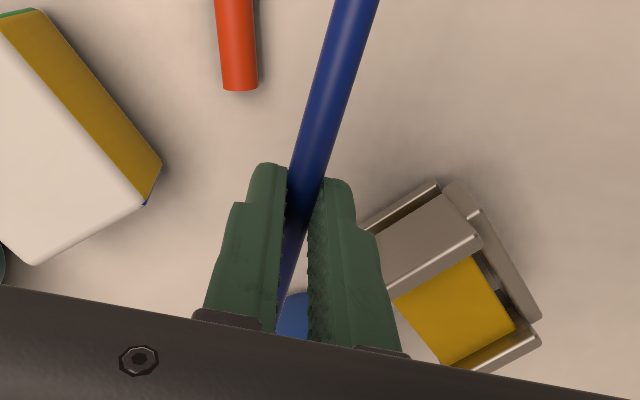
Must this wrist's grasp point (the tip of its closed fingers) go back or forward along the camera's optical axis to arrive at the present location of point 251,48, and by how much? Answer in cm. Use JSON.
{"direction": "forward", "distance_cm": 5.8}

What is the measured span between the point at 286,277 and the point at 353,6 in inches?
3.57

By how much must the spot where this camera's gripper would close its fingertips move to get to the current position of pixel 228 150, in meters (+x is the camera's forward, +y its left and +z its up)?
(0.096, 0.044, 0.026)

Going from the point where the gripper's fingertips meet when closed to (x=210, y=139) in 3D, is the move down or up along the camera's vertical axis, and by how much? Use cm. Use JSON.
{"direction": "up", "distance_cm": 3.2}

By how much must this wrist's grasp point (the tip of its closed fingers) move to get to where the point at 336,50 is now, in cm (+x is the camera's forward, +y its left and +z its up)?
(-3.1, -1.2, 4.0)

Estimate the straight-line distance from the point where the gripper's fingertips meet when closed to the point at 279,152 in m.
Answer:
0.10

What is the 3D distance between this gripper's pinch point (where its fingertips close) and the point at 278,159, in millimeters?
107

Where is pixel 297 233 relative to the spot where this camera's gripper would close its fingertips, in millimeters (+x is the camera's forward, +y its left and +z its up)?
(-4, 0, -13)

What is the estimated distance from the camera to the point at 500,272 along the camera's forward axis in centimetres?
24.9

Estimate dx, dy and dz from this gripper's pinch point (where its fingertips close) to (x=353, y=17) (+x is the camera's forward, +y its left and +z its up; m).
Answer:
(-0.035, -0.016, 0.047)

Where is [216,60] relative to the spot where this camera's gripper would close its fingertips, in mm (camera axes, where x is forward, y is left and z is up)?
(73, 45, 70)

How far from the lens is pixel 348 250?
0.11m

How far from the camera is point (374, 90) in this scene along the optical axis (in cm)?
24.3

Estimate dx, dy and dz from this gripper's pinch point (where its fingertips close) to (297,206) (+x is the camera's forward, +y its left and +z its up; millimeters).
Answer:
(-9, 0, -4)

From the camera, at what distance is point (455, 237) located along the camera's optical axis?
0.22 m

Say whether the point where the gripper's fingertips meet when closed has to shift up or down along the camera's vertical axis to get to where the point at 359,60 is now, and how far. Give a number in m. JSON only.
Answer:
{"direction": "up", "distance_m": 0.038}

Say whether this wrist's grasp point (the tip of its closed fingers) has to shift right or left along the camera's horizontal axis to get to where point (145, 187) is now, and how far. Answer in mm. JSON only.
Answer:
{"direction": "left", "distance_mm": 75}

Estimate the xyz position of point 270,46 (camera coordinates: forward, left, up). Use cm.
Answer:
(22.5, 2.5, 7.8)
